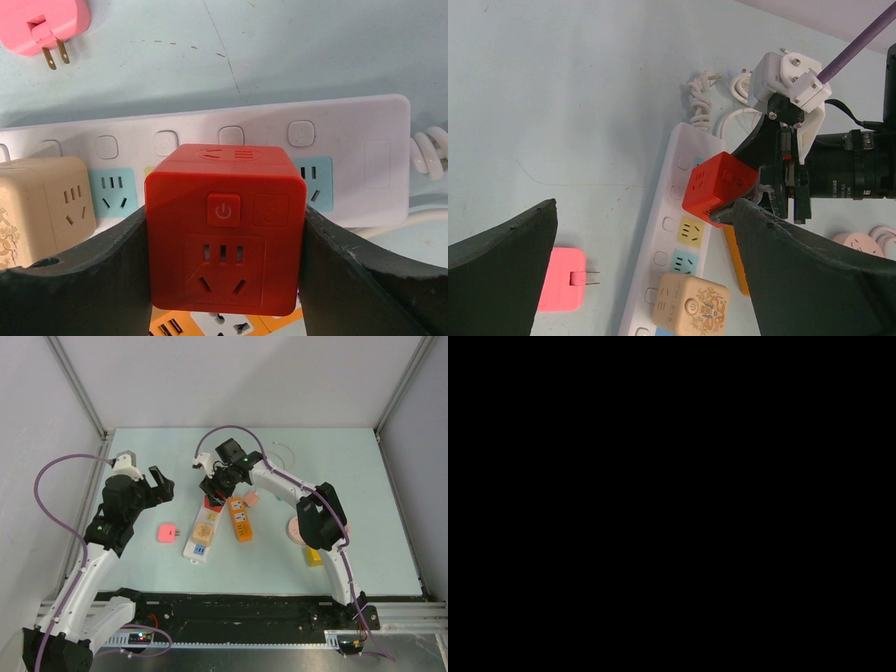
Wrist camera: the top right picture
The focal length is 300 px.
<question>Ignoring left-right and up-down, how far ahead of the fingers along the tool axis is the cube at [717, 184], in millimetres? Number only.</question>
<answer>109</answer>
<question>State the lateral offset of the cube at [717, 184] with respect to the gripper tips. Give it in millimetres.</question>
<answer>right: 75</answer>
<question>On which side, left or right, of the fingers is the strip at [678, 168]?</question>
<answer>right</answer>
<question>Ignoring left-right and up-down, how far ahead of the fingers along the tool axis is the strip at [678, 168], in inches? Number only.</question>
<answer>6.8</answer>
